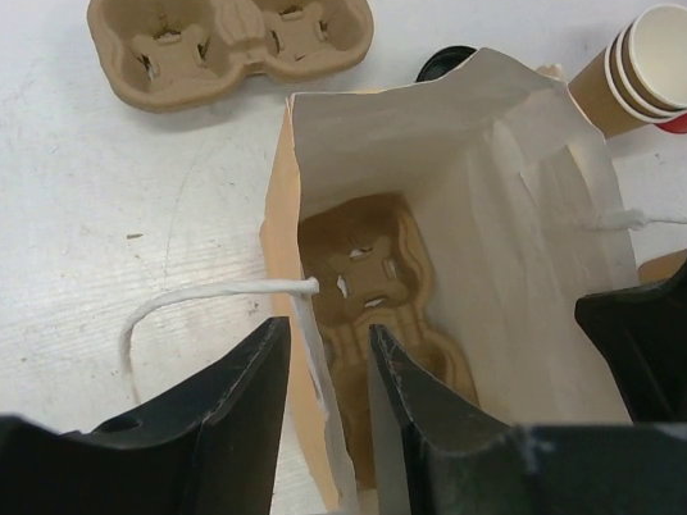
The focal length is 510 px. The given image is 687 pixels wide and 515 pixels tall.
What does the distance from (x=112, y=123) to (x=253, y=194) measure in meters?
0.128

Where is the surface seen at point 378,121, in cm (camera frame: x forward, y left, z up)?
(24.8, -1.7, 6.6)

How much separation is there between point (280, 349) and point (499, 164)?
18.0cm

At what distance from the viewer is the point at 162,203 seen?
41.7 cm

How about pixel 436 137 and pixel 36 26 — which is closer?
pixel 436 137

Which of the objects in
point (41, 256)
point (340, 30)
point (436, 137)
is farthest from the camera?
point (340, 30)

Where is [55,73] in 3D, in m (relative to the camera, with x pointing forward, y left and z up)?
(0.413, 0.236, 0.151)

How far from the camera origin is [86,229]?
0.401 meters

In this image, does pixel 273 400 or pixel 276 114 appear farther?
pixel 276 114

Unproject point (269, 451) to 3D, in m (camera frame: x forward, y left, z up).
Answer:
(0.110, 0.016, -0.043)

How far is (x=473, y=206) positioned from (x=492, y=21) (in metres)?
0.302

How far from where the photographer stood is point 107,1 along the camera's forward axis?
0.374m

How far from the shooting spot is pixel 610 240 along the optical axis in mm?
206

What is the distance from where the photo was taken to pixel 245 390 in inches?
3.54

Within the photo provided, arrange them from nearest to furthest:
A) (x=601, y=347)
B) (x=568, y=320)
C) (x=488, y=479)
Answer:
(x=488, y=479) → (x=601, y=347) → (x=568, y=320)

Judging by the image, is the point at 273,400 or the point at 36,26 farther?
the point at 36,26

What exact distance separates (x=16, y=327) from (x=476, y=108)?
0.365 metres

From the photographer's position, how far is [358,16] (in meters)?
0.417

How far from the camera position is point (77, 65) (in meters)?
0.418

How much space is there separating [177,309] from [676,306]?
0.348 m

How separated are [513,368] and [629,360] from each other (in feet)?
0.388

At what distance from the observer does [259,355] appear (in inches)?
4.33

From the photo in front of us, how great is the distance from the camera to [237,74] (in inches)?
15.25
